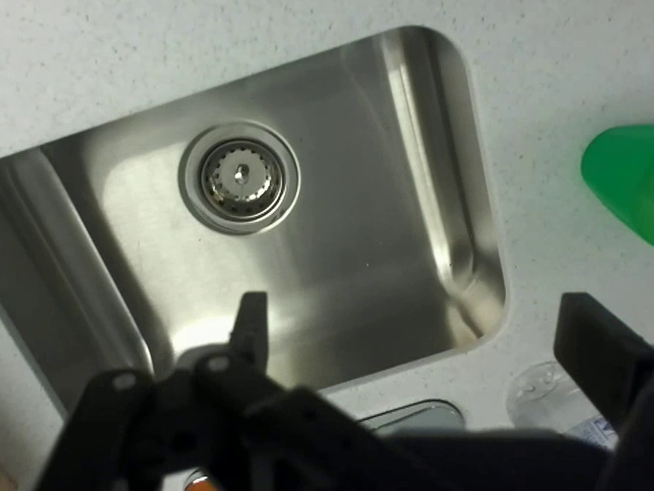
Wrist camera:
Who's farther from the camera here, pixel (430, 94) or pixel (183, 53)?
Looks like pixel (430, 94).
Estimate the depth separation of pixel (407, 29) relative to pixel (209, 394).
12.6 inches, approximately.
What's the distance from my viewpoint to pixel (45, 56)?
Maybe 13.2 inches.
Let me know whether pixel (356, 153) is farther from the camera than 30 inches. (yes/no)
No.
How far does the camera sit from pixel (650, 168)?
It's 12.7 inches away.
